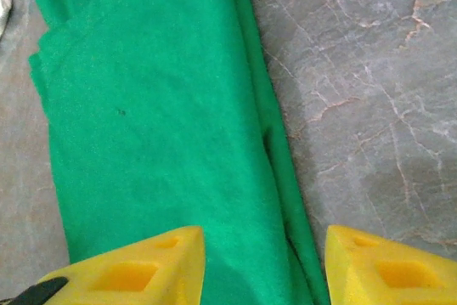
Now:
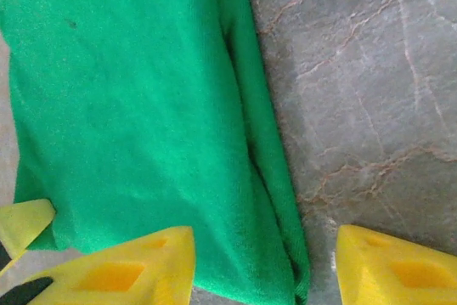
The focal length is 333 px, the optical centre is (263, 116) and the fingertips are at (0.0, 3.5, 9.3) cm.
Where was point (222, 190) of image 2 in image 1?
[265, 261]
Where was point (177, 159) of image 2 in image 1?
[223, 233]
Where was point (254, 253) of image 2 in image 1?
out of view
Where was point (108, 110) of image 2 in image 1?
[154, 187]
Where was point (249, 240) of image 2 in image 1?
[288, 301]
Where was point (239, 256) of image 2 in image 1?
out of view
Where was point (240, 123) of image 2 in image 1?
[279, 209]
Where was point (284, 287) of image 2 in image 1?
out of view
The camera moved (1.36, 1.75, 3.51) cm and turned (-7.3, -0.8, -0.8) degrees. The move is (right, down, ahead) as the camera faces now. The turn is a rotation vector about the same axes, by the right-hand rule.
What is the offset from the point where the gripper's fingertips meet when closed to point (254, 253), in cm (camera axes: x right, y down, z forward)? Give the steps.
Same point in image 1: out of view, so can't triangulate
Estimated depth ≈ 10.4 cm
Right of the camera = (x - centre x) × depth / focal length = (254 - 263) × 10.4 / 333 = -0.3 cm
Down from the camera = (y - centre y) × depth / focal length = (253 - 116) × 10.4 / 333 = 4.3 cm
Offset = (right, down, depth) - fingertips = (-0.3, 4.3, 10.4) - (0.0, 3.5, 9.3) = (-0.3, 0.8, 1.1) cm
Between the fingers? maybe
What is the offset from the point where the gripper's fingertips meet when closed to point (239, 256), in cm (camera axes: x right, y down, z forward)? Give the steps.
Same point in image 1: out of view, so can't triangulate
Estimated depth ≈ 10.8 cm
Right of the camera = (x - centre x) × depth / focal length = (239 - 263) × 10.8 / 333 = -0.8 cm
Down from the camera = (y - centre y) × depth / focal length = (256 - 116) × 10.8 / 333 = 4.5 cm
Offset = (right, down, depth) - fingertips = (-0.8, 4.5, 10.8) - (0.0, 3.5, 9.3) = (-0.8, 1.0, 1.5) cm
Between the fingers? maybe
